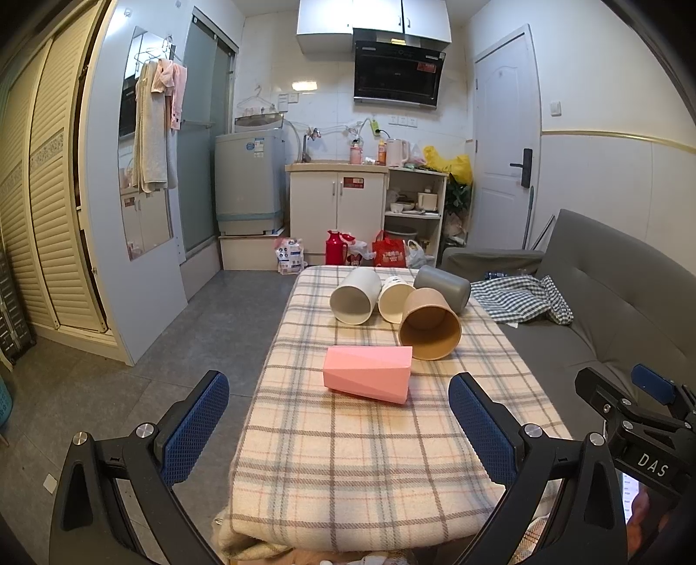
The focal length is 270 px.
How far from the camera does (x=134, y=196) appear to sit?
90.3 centimetres

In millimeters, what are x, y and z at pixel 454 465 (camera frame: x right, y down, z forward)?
(116, 168, 210)

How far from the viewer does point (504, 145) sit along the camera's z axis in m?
1.379

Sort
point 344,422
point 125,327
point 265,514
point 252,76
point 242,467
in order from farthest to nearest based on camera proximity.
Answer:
point 252,76, point 125,327, point 344,422, point 242,467, point 265,514

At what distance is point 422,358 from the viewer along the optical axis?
365 millimetres

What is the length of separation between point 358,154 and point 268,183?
71.2 centimetres

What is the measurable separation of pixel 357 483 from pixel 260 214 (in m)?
1.899

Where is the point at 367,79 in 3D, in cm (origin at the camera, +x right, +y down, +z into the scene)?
(24.3, -179.8, 165.1)

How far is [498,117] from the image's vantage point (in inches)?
54.02

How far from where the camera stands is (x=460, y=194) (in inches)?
74.60

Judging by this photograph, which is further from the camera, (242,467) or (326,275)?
(326,275)

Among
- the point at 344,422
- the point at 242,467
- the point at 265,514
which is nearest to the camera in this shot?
the point at 265,514

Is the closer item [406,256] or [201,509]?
[201,509]

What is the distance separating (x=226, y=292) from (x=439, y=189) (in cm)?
179.4

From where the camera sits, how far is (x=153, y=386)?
0.870 meters

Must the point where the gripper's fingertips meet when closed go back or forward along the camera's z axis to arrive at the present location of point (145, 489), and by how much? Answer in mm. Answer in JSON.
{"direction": "back", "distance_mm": 91}

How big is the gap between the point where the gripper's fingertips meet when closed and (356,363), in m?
0.158

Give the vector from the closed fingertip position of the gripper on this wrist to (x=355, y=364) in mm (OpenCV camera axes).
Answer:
(18, 37, 152)

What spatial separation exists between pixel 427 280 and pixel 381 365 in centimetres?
26.8

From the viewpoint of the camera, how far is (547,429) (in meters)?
0.226

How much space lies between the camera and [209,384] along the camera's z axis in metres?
0.090

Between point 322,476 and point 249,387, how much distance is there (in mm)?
836

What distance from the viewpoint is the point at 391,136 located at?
6.469 feet

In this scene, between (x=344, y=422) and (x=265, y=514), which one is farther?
(x=344, y=422)

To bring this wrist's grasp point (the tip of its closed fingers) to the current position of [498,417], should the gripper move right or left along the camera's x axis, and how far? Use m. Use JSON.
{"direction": "right", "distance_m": 0.053}

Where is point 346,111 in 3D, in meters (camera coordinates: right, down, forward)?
(0.066, -1.597, 1.881)

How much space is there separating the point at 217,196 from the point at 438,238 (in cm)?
176.8
